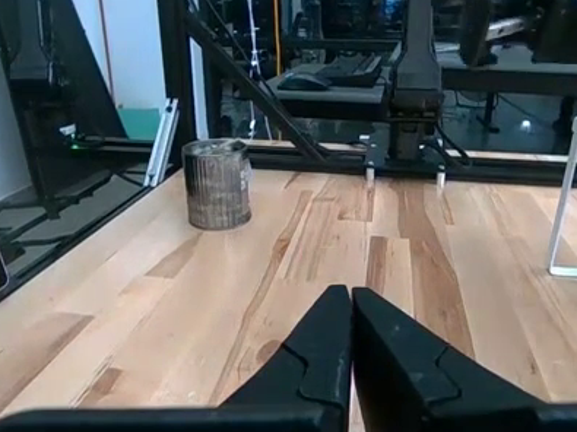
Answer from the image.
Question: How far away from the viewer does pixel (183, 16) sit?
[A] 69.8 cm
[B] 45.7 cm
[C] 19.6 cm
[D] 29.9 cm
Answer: [A] 69.8 cm

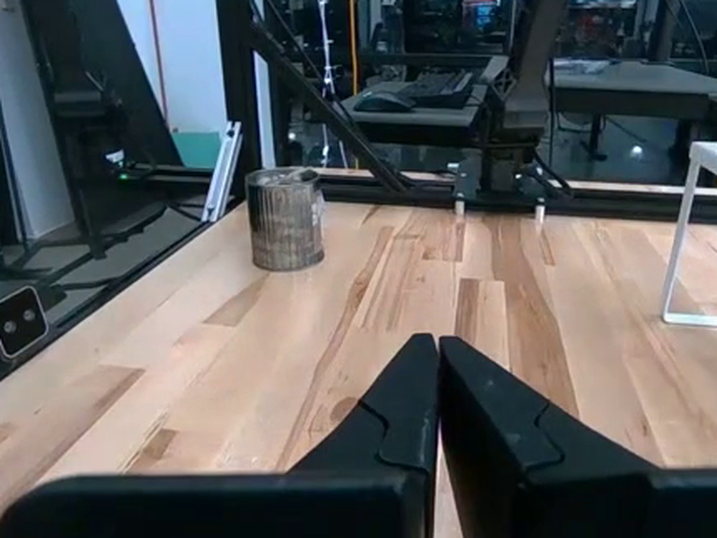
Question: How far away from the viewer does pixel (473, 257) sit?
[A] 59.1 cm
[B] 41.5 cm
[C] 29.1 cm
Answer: [A] 59.1 cm

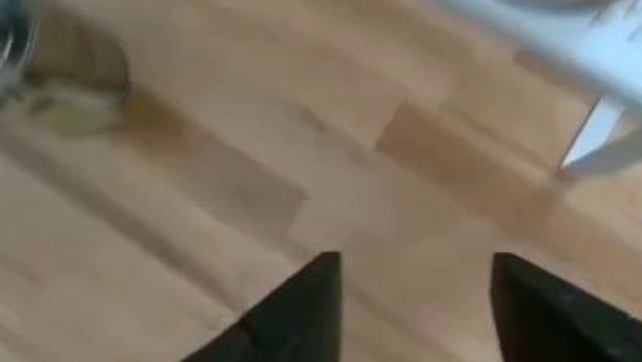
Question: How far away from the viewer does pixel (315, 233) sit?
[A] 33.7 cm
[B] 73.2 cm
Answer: [A] 33.7 cm

